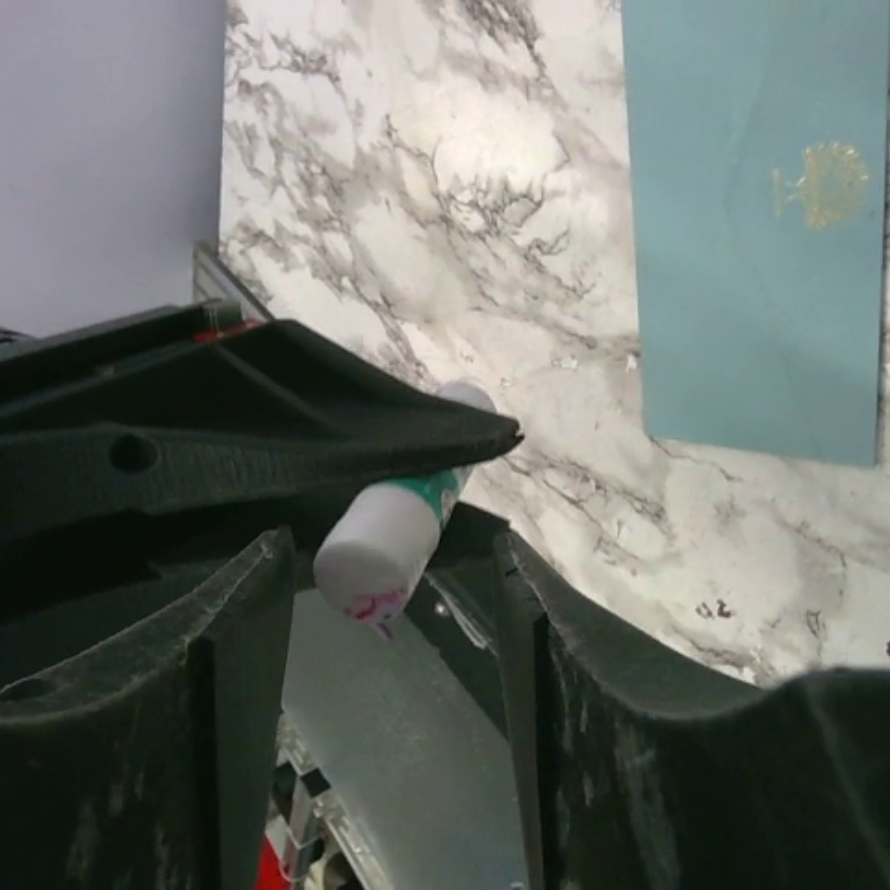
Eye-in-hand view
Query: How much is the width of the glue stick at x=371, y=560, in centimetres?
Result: Approximately 1.9 cm
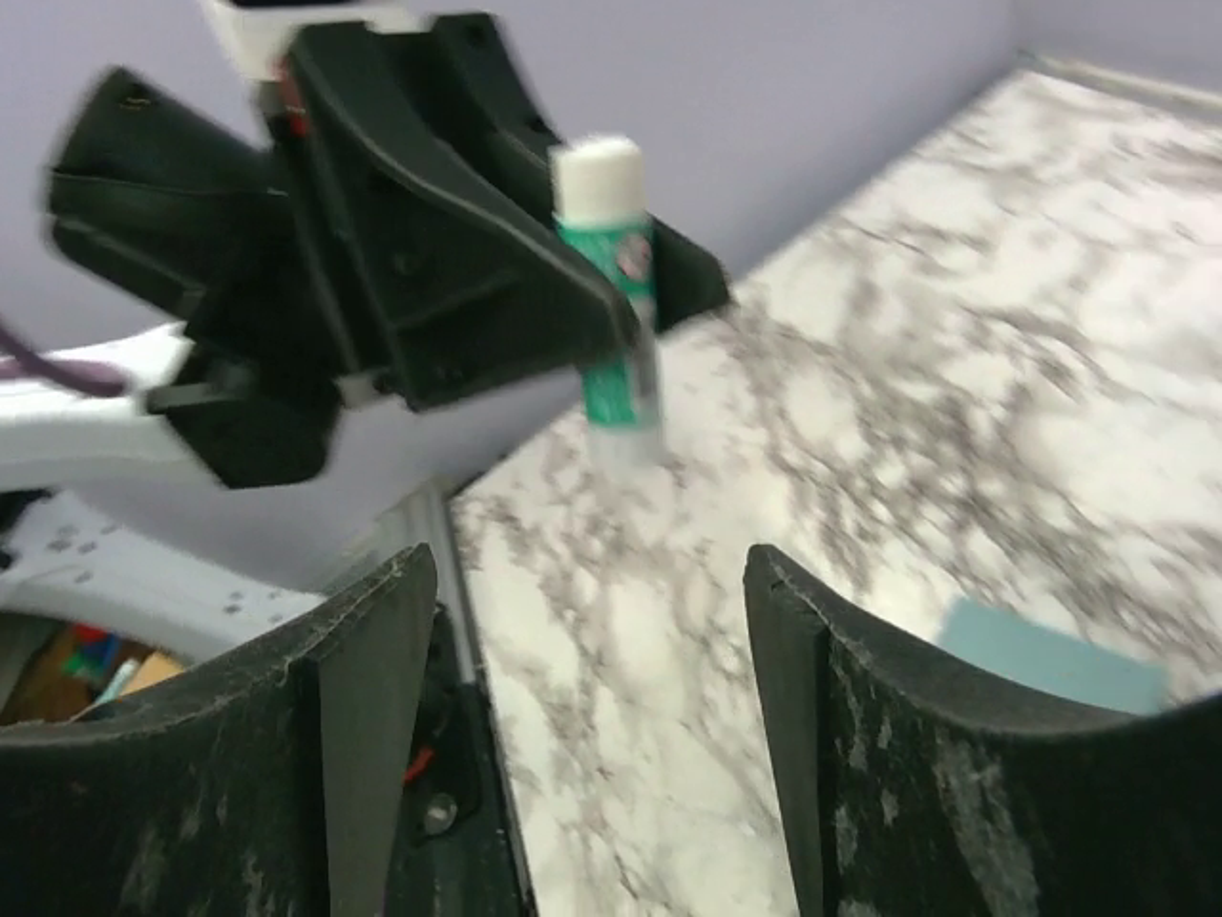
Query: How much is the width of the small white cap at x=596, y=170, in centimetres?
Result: Approximately 1.8 cm
